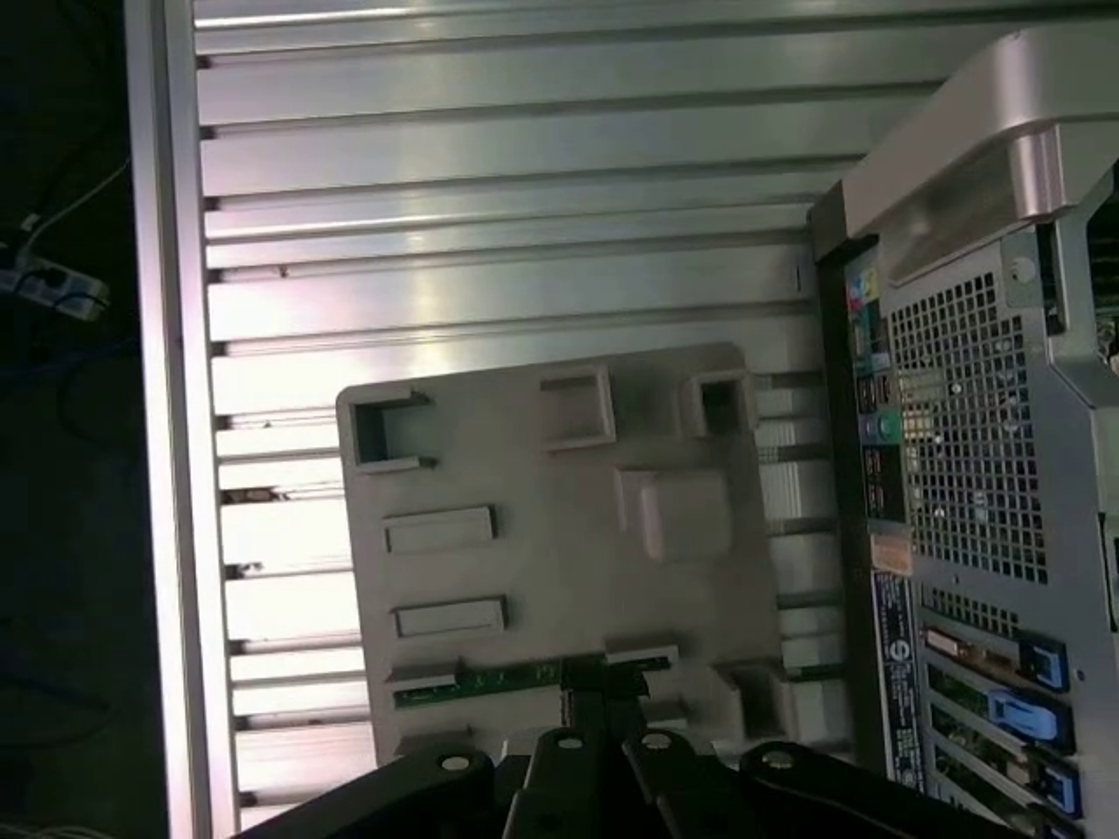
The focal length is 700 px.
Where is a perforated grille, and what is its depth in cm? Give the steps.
Location: (962, 353)
Edges: (952, 289), (982, 569)
Size in pixels = sqrt((982 - 952)^2 + (569 - 289)^2) = 282 px
Real size: about 10.9 cm
Distance = focal length * real size / size in pixels = 700 * 10.9 / 282 = 27.1 cm
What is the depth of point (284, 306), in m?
0.371
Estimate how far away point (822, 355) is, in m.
0.375
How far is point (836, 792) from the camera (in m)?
0.099
